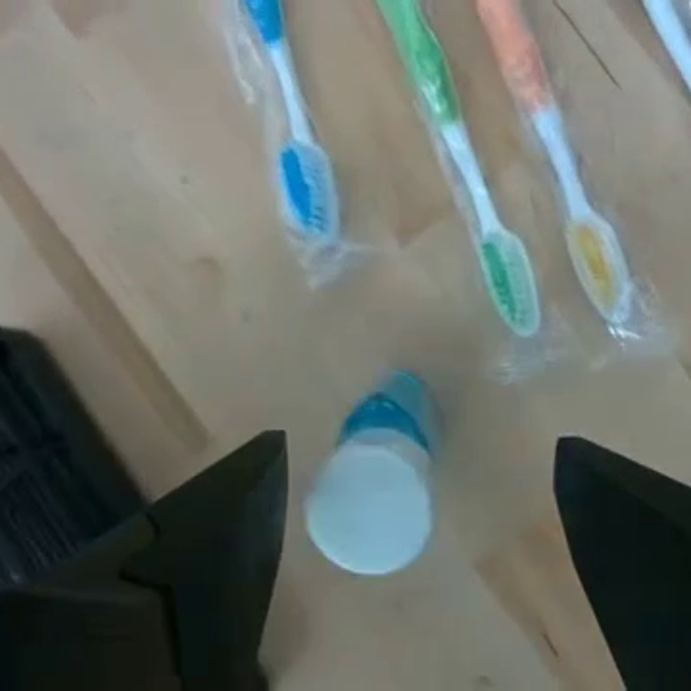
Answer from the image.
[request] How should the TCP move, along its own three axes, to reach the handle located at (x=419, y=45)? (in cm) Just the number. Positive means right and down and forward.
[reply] 0.6, -7.9, 11.4
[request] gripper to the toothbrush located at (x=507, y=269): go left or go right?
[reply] right
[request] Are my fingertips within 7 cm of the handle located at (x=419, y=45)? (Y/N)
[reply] N.
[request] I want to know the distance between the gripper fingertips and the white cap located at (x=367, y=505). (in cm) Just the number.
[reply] 1.3
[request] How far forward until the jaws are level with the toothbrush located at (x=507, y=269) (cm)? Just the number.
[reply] 9.2
